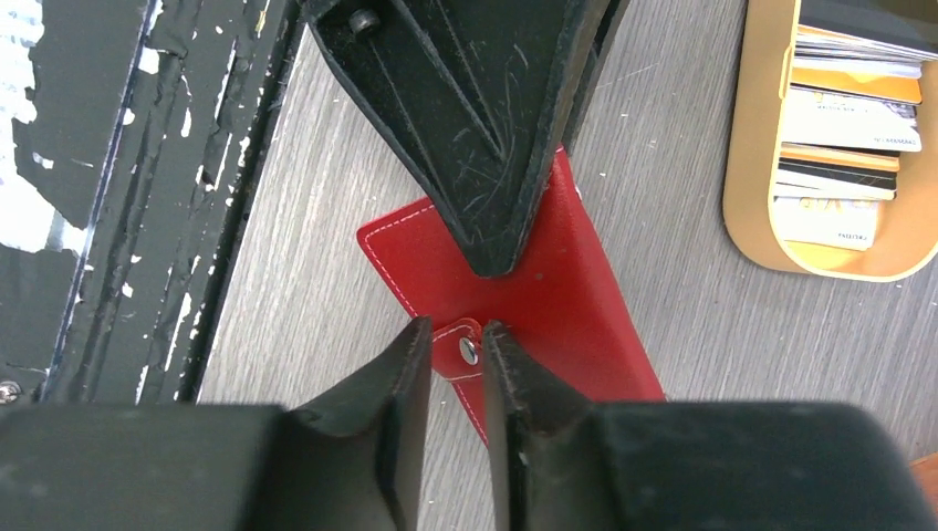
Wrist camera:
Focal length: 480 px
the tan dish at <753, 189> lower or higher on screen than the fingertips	higher
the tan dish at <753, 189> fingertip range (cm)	18
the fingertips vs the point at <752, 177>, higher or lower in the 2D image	lower
